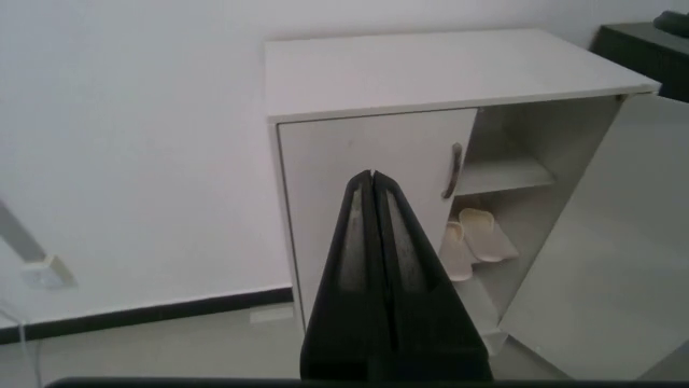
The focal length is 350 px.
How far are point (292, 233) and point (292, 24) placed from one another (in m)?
0.353

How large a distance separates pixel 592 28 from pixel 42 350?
5.056 feet

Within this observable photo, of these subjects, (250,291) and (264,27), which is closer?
(264,27)

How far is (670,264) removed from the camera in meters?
0.547

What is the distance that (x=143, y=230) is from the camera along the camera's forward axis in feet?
2.645

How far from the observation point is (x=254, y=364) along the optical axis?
3.107 ft

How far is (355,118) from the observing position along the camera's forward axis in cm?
40.4

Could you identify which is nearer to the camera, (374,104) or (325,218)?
(374,104)

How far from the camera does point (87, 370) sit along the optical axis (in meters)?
0.917

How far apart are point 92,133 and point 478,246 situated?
80.7cm

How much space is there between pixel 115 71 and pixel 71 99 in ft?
0.315

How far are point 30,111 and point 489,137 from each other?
86.9cm

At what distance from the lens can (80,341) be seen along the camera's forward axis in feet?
3.202

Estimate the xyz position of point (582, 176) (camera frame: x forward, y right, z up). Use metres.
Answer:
(0.578, 0.396, 0.036)

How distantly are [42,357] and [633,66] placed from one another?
1.530 metres

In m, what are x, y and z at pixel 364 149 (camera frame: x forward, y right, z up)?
(0.434, 0.027, 0.060)

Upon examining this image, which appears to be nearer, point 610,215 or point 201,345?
point 610,215

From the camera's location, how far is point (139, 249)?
0.843 m

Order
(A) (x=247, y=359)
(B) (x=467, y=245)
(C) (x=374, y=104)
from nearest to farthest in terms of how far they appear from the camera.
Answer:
(C) (x=374, y=104)
(B) (x=467, y=245)
(A) (x=247, y=359)

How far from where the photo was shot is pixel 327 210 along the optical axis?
0.487 meters

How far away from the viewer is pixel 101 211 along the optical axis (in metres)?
0.755

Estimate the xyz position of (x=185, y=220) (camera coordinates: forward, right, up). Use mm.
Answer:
(810, -361, -51)

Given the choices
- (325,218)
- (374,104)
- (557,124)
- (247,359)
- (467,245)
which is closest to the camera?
(374,104)
